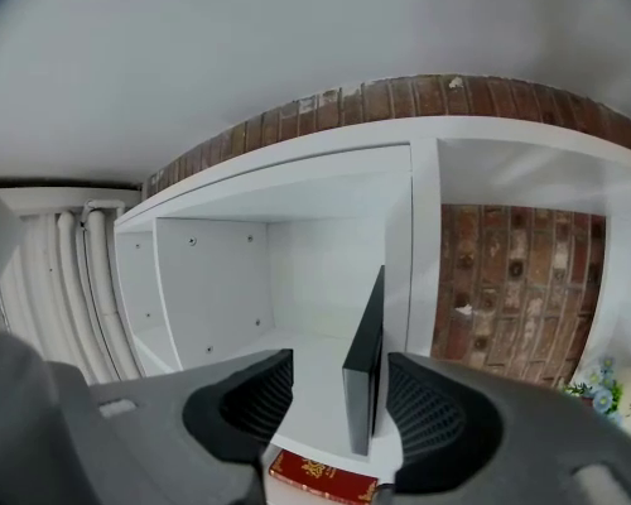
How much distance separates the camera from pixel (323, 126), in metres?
about 0.431 m
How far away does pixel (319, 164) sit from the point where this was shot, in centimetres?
about 11.9 cm
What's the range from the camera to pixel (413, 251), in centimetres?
about 10.0 cm
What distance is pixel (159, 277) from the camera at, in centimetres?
about 23.6 cm
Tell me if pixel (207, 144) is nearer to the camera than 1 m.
yes
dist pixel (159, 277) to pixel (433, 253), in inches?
about 12.7 in
